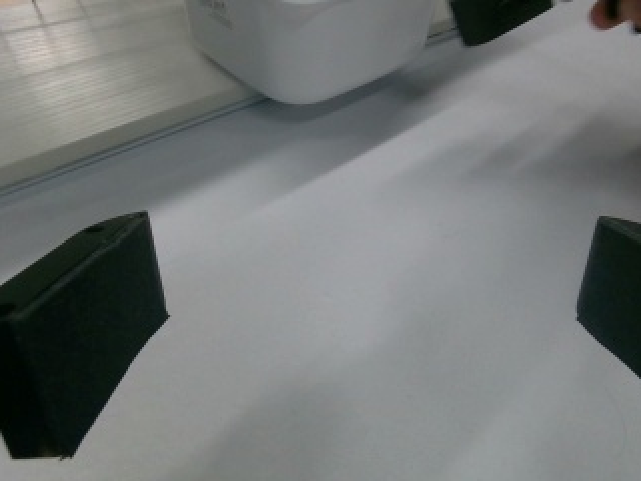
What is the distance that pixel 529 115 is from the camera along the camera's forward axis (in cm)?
26.9

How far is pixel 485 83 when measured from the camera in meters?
0.291

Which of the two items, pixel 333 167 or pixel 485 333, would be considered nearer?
pixel 485 333

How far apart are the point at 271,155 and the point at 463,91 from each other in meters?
0.143

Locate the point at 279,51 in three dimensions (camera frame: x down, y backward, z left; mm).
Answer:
(-86, -198, 18)

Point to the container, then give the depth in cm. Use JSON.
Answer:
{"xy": [317, 41], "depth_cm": 19.4}

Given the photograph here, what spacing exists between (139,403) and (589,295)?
0.131m

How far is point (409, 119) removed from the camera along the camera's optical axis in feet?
0.837

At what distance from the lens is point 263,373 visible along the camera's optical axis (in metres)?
0.148

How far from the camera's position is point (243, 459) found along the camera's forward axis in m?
0.130

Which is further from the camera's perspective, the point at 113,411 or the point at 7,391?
the point at 113,411

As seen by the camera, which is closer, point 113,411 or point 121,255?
point 121,255

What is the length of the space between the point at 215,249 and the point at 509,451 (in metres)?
0.130

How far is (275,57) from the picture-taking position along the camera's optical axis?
20.2cm

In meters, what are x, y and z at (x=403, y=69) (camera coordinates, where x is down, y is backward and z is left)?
(-0.117, -0.294, -0.057)

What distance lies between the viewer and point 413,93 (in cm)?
27.6

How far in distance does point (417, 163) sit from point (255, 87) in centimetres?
9.4

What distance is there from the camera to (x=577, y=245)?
0.197m
